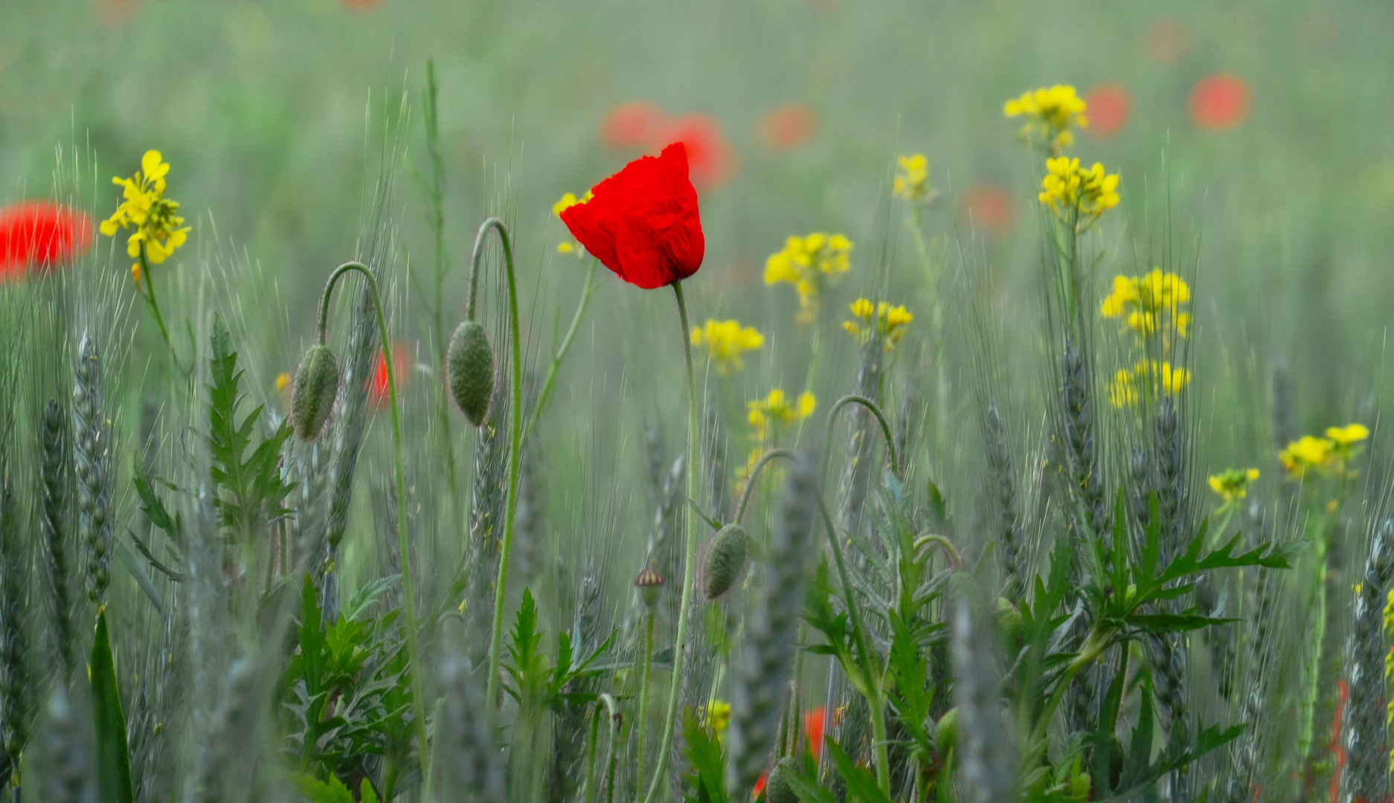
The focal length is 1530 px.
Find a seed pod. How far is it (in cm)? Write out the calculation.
Location: (471, 369)
Edge pixels: (467, 321), (475, 425)
Span in pixels = √((475 − 467)² + (425 − 321)²) = 104 px
Actual span ≈ 2.1 cm
Distance = focal length × actual span ÷ span in pixels = 1530 × 2.1 ÷ 104 = 30.9 cm
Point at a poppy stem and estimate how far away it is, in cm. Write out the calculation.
Location: (403, 492)
Edge pixels: (357, 262), (428, 777)
Span in pixels = √((428 − 357)² + (777 − 262)²) = 520 px
Actual span ≈ 9.9 cm
Distance = focal length × actual span ÷ span in pixels = 1530 × 9.9 ÷ 520 = 29.1 cm
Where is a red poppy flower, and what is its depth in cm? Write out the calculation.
Location: (643, 221)
Edge pixels: (614, 271), (686, 149)
Span in pixels = √((686 − 614)² + (271 − 149)²) = 142 px
Actual span ≈ 3.0 cm
Distance = focal length × actual span ÷ span in pixels = 1530 × 3.0 ÷ 142 = 32.3 cm
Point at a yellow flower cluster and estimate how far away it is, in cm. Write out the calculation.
Location: (146, 213)
Edge pixels: (140, 279), (145, 152)
Span in pixels = √((145 − 140)² + (279 − 152)²) = 127 px
Actual span ≈ 3.1 cm
Distance = focal length × actual span ÷ span in pixels = 1530 × 3.1 ÷ 127 = 37.3 cm
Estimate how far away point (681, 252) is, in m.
0.33
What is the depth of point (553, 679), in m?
0.32
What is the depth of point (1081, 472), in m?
0.35
